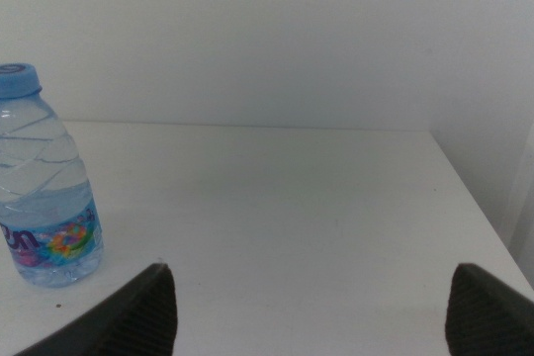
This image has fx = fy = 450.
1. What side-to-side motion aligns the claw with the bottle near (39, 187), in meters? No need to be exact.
left by 0.18
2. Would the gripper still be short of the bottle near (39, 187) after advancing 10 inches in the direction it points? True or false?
false
